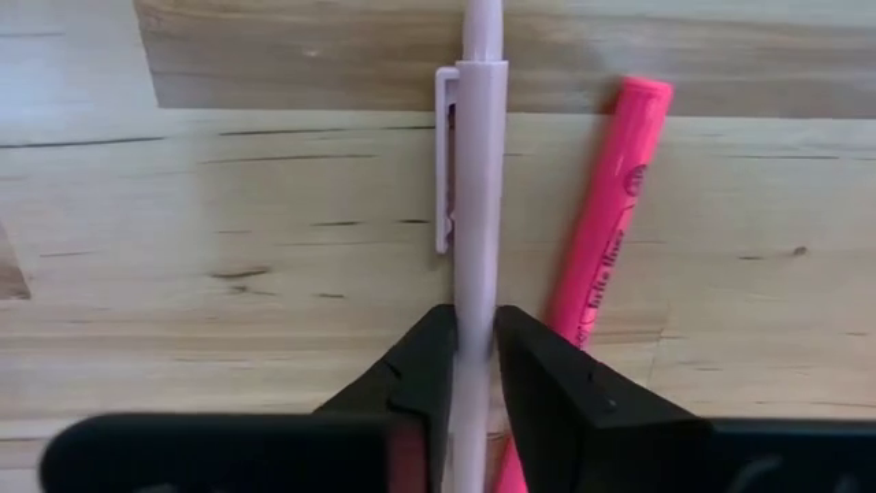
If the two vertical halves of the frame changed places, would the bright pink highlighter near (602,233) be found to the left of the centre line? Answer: yes
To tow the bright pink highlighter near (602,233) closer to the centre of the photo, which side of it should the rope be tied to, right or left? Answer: left
